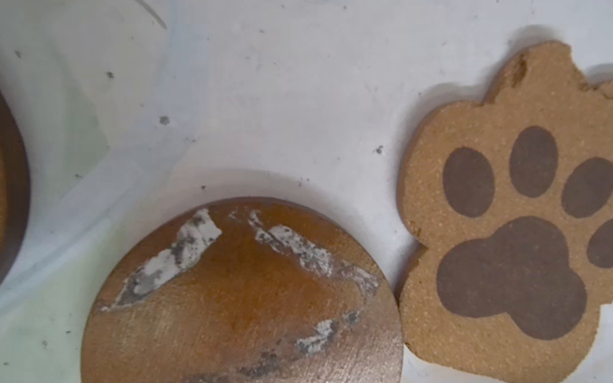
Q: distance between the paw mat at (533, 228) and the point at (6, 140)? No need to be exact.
18 cm
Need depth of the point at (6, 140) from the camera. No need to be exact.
12 cm
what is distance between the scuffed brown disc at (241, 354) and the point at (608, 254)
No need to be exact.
15 cm
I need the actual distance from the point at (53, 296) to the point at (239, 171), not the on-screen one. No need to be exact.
7 cm
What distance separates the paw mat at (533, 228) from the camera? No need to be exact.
14 cm
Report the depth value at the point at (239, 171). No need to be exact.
13 cm
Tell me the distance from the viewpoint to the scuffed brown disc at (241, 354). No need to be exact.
13 cm
